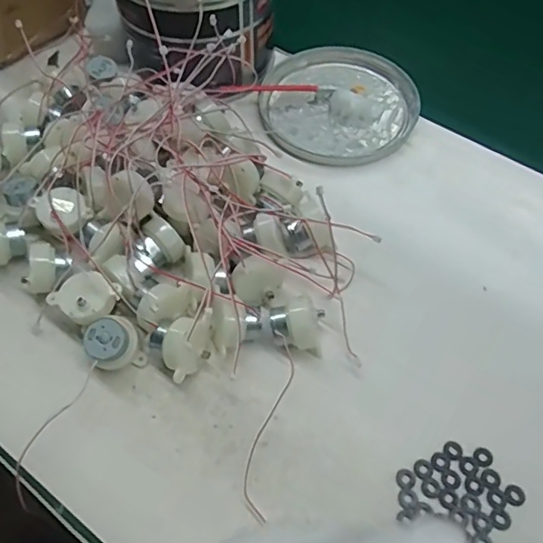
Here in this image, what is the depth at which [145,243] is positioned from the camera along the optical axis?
1.149ft

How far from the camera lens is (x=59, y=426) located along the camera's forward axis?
303 mm

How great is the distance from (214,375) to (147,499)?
0.08 m

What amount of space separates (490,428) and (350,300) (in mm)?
112

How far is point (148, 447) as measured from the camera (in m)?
0.31

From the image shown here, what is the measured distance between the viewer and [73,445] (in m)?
0.30

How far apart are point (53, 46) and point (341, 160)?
28.9cm

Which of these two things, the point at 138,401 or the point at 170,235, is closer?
the point at 138,401

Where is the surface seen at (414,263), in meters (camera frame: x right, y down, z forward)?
(0.099, -0.006, 0.380)

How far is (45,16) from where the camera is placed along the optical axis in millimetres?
480

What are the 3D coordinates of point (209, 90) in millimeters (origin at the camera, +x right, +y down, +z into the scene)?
(-47, -139, 419)

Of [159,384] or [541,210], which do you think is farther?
[541,210]

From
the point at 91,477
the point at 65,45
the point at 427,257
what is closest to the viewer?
the point at 91,477

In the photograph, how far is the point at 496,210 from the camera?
1.328ft

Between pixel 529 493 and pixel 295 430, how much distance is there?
0.13 metres

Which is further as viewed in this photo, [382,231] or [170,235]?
[382,231]

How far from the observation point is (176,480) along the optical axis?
0.30 metres

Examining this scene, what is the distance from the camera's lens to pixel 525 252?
38.5 centimetres

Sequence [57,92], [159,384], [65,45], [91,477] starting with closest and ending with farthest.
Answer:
[91,477] < [159,384] < [57,92] < [65,45]

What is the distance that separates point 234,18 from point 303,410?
0.952 ft

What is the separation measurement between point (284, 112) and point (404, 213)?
0.14 metres

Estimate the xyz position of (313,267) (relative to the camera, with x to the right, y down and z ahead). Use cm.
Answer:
(2.7, -0.2, 35.6)

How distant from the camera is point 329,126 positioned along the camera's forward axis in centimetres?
45.0
